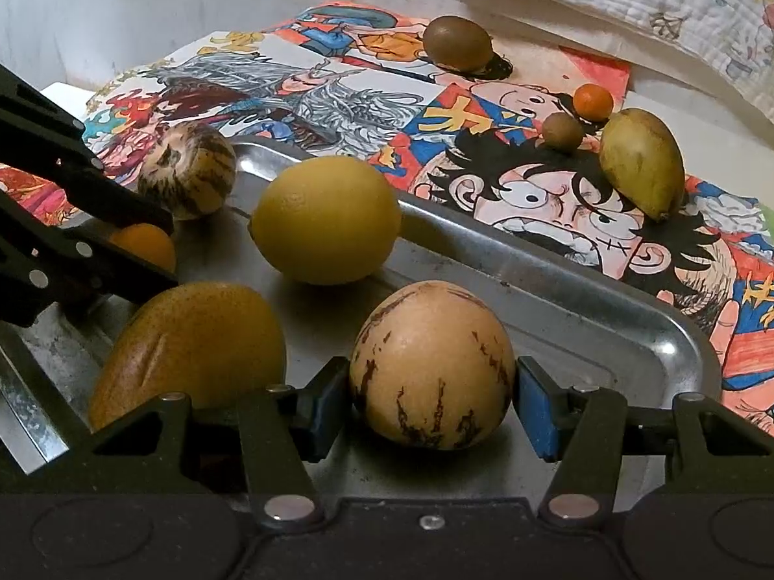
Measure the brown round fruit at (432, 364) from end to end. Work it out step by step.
Physical span ≈ 4.6 cm
Endpoints: (422, 447), (443, 282)
Apparent span = sqrt((443 - 422)^2 + (447 - 282)^2) = 166 px
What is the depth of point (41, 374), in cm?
14.5
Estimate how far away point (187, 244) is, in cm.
22.0
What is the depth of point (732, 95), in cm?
40.2
